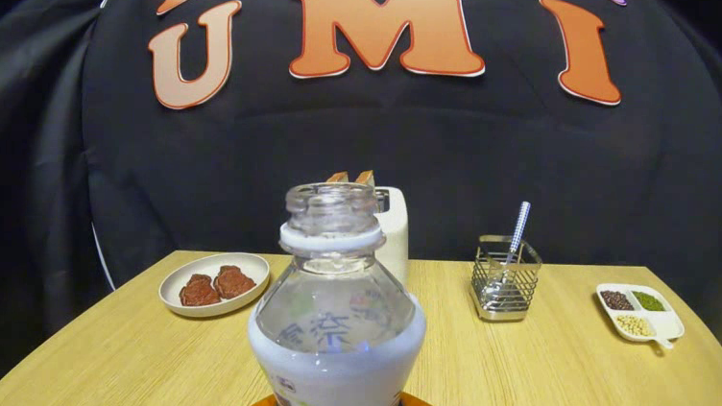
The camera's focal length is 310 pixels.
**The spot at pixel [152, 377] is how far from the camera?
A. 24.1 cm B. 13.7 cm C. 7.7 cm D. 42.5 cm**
A

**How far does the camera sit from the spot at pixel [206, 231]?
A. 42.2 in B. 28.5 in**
B

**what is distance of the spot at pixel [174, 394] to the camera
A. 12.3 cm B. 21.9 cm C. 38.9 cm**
B

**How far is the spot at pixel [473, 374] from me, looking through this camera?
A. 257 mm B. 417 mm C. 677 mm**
A

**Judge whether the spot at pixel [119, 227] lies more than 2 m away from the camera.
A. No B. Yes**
A

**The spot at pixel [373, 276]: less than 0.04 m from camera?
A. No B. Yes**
A

